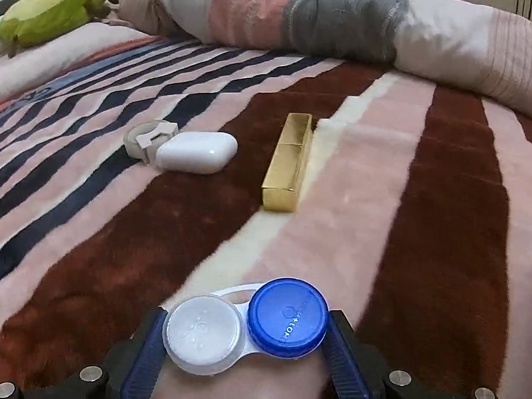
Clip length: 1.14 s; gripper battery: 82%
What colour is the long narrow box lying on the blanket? Gold
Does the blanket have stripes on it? Yes, it does.
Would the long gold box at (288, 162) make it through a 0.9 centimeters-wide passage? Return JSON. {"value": false}
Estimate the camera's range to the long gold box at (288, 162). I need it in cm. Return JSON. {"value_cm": 18.5}
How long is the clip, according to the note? The clip is 1.14 s long.
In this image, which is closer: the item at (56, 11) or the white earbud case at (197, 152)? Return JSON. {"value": "white earbud case"}
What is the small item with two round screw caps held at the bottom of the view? It is a contact lens case.
